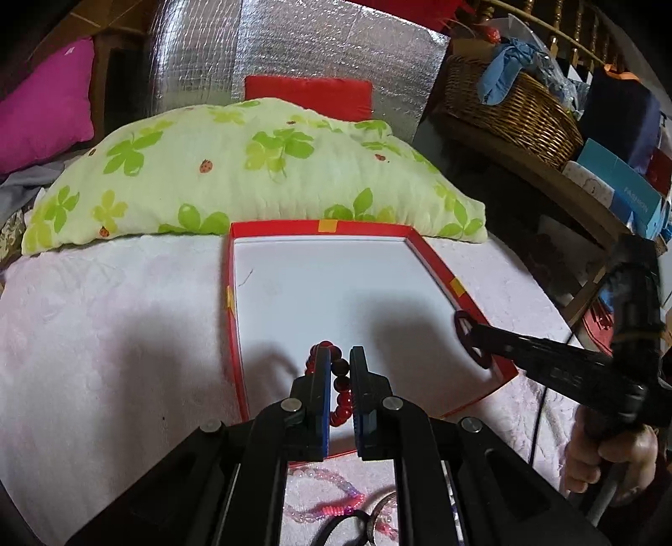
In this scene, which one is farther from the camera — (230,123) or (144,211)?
(230,123)

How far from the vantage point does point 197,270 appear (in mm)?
260

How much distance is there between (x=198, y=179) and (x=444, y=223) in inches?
15.43

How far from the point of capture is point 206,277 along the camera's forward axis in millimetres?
255

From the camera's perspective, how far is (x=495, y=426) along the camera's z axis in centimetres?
19.6

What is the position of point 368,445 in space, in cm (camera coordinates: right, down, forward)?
(0.9, 4.4, 6.1)

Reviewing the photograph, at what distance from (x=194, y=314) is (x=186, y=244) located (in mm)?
118

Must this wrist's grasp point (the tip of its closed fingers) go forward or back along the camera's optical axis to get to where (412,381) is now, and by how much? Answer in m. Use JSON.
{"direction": "forward", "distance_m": 0.083}

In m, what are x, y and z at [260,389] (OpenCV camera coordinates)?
(-0.057, 0.077, 0.181)

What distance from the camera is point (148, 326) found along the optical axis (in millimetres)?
194

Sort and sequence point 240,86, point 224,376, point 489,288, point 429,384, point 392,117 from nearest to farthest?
point 224,376
point 429,384
point 489,288
point 240,86
point 392,117

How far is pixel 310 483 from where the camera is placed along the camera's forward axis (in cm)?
14.1

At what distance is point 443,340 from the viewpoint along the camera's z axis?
25.9cm

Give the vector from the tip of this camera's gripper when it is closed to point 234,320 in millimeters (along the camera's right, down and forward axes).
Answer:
(-85, -7, 75)

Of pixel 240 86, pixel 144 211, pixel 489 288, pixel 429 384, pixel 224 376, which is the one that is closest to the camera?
pixel 224 376

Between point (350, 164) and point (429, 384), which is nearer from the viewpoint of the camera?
point (429, 384)

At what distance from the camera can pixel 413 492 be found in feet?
0.127

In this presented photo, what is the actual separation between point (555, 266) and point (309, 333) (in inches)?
33.27

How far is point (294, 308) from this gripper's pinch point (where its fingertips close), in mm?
122

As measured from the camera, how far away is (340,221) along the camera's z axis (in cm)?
33.7

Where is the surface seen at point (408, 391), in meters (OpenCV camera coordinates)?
(0.063, 0.090, 0.205)

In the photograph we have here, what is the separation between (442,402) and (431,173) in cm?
42.6

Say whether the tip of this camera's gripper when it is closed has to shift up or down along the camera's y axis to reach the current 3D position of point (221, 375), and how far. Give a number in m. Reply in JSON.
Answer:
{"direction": "down", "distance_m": 0.036}

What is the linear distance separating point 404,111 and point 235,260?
2.733ft

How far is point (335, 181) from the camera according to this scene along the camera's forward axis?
33.1cm

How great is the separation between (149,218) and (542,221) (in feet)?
3.404

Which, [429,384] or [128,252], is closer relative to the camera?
[429,384]
